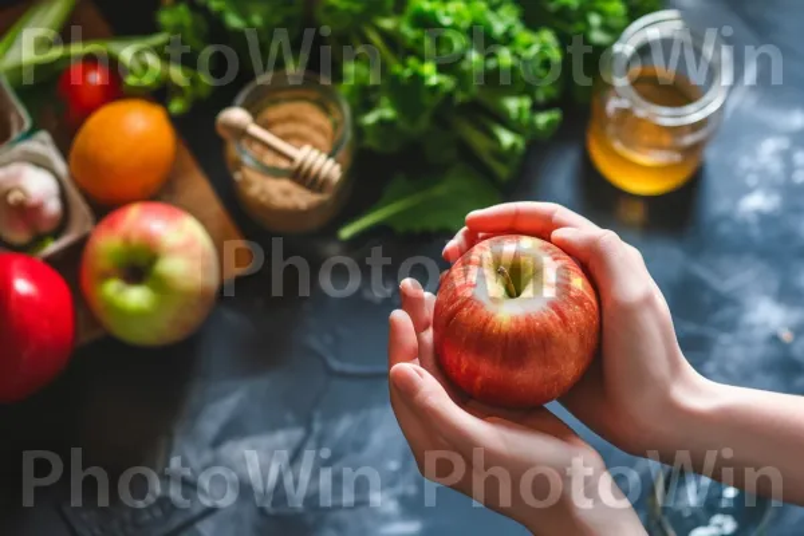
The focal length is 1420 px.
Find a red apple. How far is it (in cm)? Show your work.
Position in the image: (516, 322)
Edge pixels: (511, 406), (520, 236)
Apparent size = sqrt((520 - 511)^2 + (406 - 236)^2) = 170 px
True size ≈ 7.8 cm
Distance from the camera = focal length * true size / apparent size = 1420 * 7.8 / 170 = 65.2 cm
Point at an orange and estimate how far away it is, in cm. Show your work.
Position in the image: (123, 152)
Edge pixels: (85, 190), (165, 110)
Apparent size = sqrt((165 - 85)^2 + (190 - 110)^2) = 113 px
True size ≈ 6.5 cm
Distance from the camera = focal length * true size / apparent size = 1420 * 6.5 / 113 = 81.7 cm
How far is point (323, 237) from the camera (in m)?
0.847
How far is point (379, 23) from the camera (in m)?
0.840
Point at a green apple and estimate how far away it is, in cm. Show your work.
Position in the image: (150, 274)
Edge pixels: (138, 203), (161, 345)
Apparent size = sqrt((161 - 138)^2 + (345 - 203)^2) = 144 px
True size ≈ 8.0 cm
Distance from the camera = focal length * true size / apparent size = 1420 * 8.0 / 144 = 78.9 cm
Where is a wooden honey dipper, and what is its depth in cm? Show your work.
Position in the image: (299, 157)
Edge pixels: (219, 114), (338, 181)
Apparent size = sqrt((338 - 219)^2 + (181 - 114)^2) = 137 px
True size ≈ 7.5 cm
Distance from the camera = focal length * true size / apparent size = 1420 * 7.5 / 137 = 77.7 cm
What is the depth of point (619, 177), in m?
0.847
